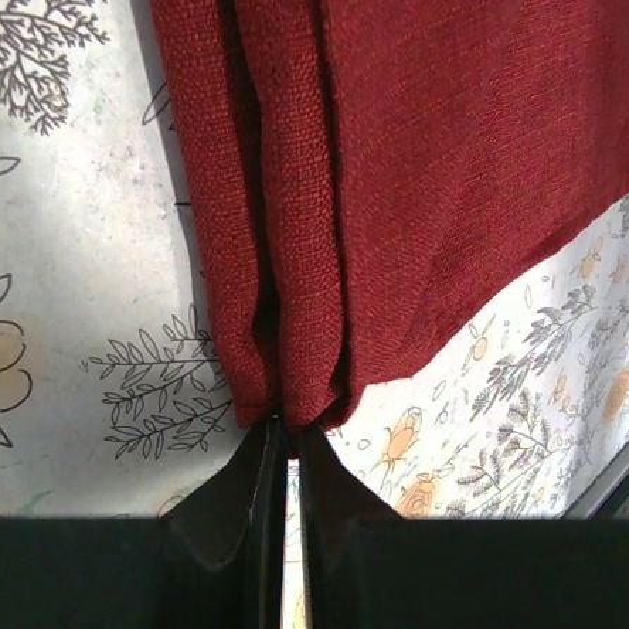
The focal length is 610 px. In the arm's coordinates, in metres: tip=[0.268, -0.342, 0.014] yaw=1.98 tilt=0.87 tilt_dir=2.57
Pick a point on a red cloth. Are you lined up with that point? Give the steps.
Red cloth: pixel (415, 135)
Going straight down, the gripper lands at: (273, 415)
Offset right in the picture ≈ 0.039 m
Offset up in the picture ≈ 0.064 m
Picture right, in the arm's axes = (cos(yaw), sin(yaw)) = (cos(1.98), sin(1.98)) = (-0.398, 0.917)
Picture up, in the arm's axes = (-sin(yaw), cos(yaw)) = (-0.917, -0.398)
Move = offset right * picture right + offset up * picture up = 0.039 * (-0.398, 0.917) + 0.064 * (-0.917, -0.398) = (-0.074, 0.010) m
New position = tip + move = (0.268, -0.342) + (-0.074, 0.010) = (0.194, -0.332) m
Length of the move = sqrt((-0.074)^2 + 0.010^2) = 0.075 m
Lined up (within 0.02 m)? 0.075 >= 0.02, so no
